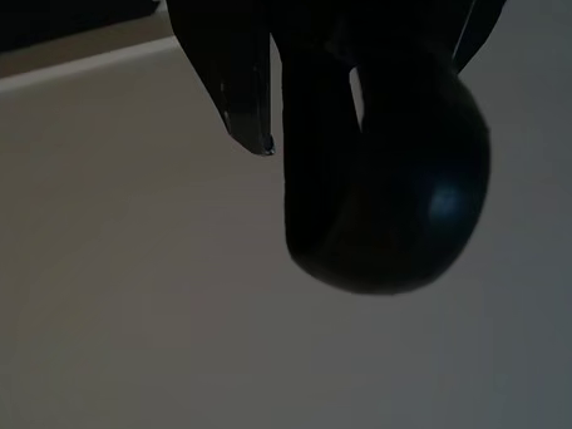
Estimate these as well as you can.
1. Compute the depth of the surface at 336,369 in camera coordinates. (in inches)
16.0in
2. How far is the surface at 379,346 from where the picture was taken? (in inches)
16.2in
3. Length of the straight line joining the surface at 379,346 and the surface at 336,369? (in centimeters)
3.9cm
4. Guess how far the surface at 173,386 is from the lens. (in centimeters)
42.0cm
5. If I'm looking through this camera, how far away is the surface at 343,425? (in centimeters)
38.3cm
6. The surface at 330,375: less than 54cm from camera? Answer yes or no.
Yes
